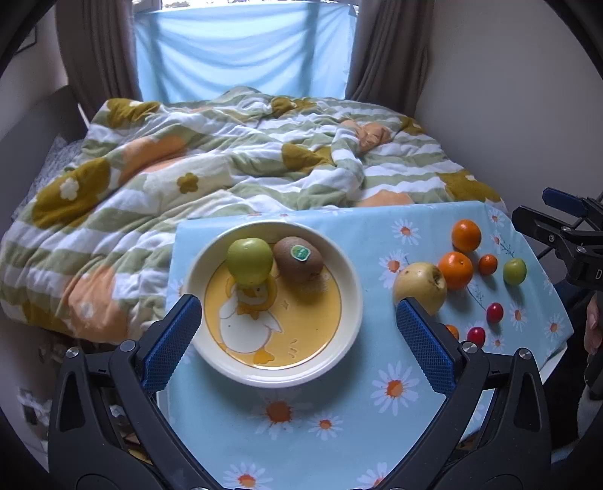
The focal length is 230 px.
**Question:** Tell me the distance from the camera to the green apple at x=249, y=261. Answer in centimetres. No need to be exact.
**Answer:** 24

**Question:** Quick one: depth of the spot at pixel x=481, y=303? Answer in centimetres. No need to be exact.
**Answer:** 28

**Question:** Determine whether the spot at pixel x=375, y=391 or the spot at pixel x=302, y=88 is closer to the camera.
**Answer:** spot at pixel x=375, y=391

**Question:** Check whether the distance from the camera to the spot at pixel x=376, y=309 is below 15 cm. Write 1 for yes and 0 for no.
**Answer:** 0

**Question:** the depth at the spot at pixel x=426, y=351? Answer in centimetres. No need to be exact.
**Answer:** 8

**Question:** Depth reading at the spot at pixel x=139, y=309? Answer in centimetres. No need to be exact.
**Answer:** 41

